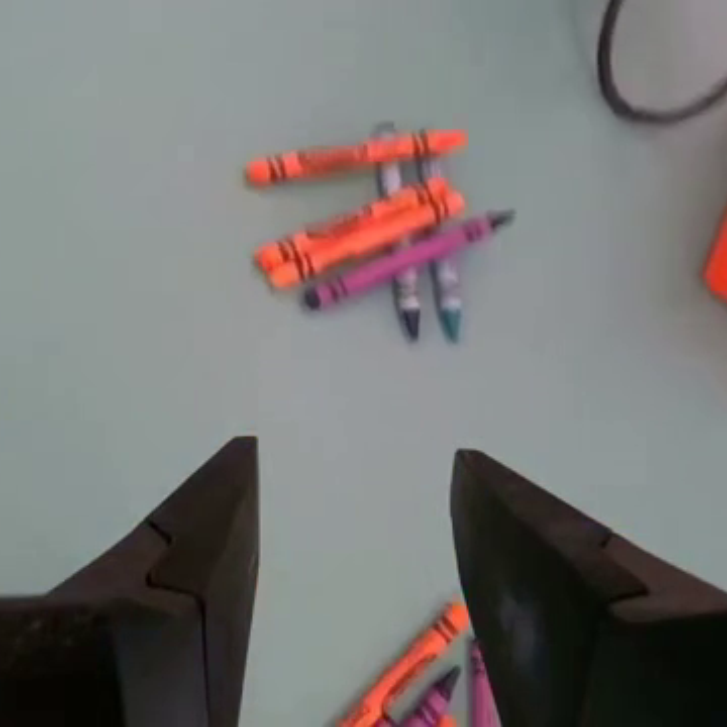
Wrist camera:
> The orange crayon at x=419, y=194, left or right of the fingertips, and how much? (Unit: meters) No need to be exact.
Maybe 0.04 m to the right.
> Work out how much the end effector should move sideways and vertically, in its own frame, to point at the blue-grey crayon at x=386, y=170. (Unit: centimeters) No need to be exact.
Move 3 cm to the right and 4 cm up.
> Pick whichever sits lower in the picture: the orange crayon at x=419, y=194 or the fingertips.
In the picture, the fingertips appear lower than the orange crayon at x=419, y=194.
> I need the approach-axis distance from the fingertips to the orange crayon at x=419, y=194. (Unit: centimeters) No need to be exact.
Approx. 18 cm.
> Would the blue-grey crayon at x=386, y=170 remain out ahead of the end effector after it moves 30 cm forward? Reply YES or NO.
NO
